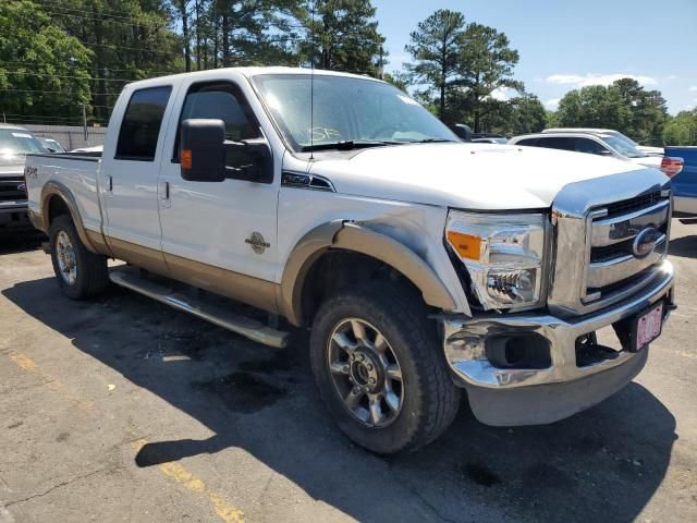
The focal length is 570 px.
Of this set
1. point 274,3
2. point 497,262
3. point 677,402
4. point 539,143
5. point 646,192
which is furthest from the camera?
point 274,3

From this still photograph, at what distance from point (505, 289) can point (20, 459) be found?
8.86 feet

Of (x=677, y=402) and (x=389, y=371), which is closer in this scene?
(x=389, y=371)

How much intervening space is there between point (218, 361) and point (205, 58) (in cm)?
4053

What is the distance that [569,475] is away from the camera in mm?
2916

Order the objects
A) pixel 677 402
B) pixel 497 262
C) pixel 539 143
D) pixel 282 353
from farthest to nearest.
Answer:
pixel 539 143 → pixel 282 353 → pixel 677 402 → pixel 497 262

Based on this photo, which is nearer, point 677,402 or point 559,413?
point 559,413

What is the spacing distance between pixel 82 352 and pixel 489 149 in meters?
3.47

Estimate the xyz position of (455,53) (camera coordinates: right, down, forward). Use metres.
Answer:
(11.92, -23.05, 63.09)

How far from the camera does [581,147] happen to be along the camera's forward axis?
1224 centimetres

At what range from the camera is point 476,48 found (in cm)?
6284

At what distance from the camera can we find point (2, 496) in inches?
109

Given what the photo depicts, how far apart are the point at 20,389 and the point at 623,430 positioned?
3.91m

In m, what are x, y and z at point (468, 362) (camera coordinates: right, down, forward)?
(0.54, 0.46, 2.57)

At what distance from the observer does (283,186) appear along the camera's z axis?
3.26 metres

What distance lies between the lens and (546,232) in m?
2.51

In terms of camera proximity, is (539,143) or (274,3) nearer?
(539,143)

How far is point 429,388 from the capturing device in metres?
2.71

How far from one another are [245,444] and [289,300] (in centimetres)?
85

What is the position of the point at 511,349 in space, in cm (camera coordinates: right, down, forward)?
(77, 42, 270)

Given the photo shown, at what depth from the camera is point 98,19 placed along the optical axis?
1937 inches

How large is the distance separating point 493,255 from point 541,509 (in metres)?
1.23

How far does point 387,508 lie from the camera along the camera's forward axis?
104 inches
